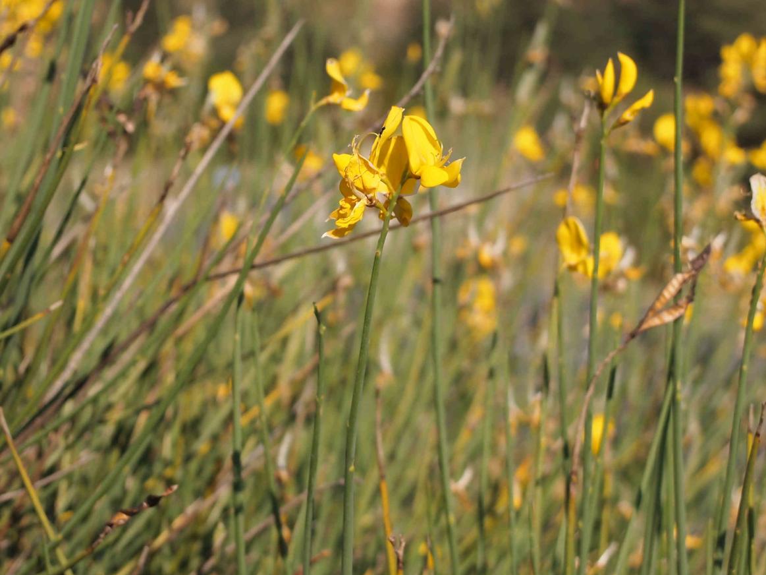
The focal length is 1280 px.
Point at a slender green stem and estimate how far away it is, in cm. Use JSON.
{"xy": [348, 498], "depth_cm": 35.4}
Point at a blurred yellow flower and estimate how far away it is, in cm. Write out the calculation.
Pixel: (620, 89)
Endpoints: (610, 57), (629, 122)
Apparent span = sqrt((629 - 610)^2 + (122 - 57)^2) = 68 px
True span: about 2.4 cm
Distance from the camera = focal length * true span / apparent span = 1280 * 2.4 / 68 = 45.2 cm
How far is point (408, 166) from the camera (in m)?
0.36
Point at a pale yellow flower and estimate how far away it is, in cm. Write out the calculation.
Pixel: (763, 200)
Endpoints: (759, 173), (765, 228)
Apparent span = sqrt((765 - 759)^2 + (228 - 173)^2) = 55 px
True span: about 1.8 cm
Distance from the camera = focal length * true span / apparent span = 1280 * 1.8 / 55 = 41.9 cm
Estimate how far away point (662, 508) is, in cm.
46.1
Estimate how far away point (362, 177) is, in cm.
36.6
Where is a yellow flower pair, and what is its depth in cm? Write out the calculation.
Pixel: (391, 172)
Endpoints: (325, 235), (437, 136)
Apparent span = sqrt((437 - 325)^2 + (235 - 136)^2) = 149 px
True span: about 4.2 cm
Distance from the camera = focal length * true span / apparent span = 1280 * 4.2 / 149 = 36.1 cm
